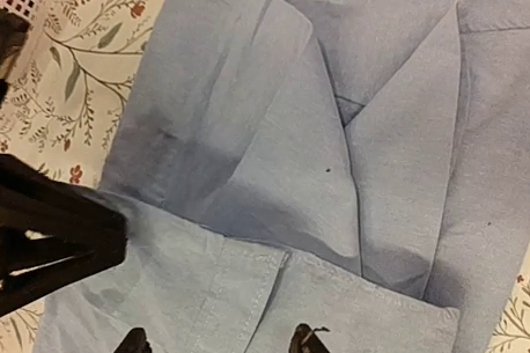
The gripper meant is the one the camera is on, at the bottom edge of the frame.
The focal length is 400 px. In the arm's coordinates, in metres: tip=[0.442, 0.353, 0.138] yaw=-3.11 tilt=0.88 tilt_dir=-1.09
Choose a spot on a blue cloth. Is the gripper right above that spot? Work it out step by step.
Blue cloth: pixel (346, 97)
Spot straight below the gripper: (314, 306)
Gap right in the image ≈ 0.025 m
Gap up in the image ≈ 0.106 m
Image right, in the arm's axes = (cos(yaw), sin(yaw)) = (cos(-3.11), sin(-3.11)) = (-1.000, -0.032)
Image up, in the arm's axes = (-sin(yaw), cos(yaw)) = (0.032, -1.000)
Move = gap right × image right + gap up × image up = 0.025 × (-1.000, -0.032) + 0.106 × (0.032, -1.000) = (-0.022, -0.107) m
Goal = tip + move = (0.442, 0.353) + (-0.022, -0.107) = (0.420, 0.246) m
Length of the move = √((-0.022)² + (-0.107)²) = 0.109 m
Lined up (within 0.02 m)? 0.109 ≥ 0.02, so no
